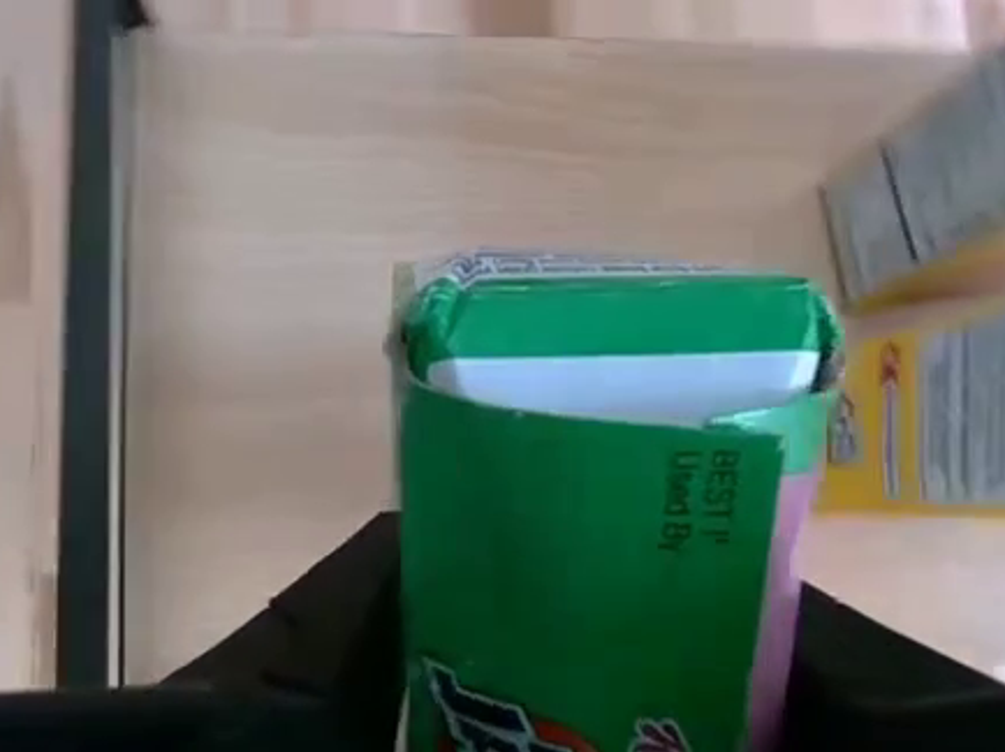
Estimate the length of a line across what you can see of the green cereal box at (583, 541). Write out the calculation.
True size ~ 3.4 cm
Opposite edges: (401, 541), (795, 541)
Apparent size = 795 - 401 = 394 px
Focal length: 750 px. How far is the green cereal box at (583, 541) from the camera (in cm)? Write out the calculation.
Distance = focal length * true size / apparent size = 750 * 3.4 / 394 = 6.5 cm
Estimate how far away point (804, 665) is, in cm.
6.4
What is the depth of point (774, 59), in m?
0.238
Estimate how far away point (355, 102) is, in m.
0.223
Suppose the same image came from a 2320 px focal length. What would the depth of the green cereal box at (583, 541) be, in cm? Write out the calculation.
Distance = focal length * true size / apparent size = 2320 * 3.4 / 394 = 20.0 cm
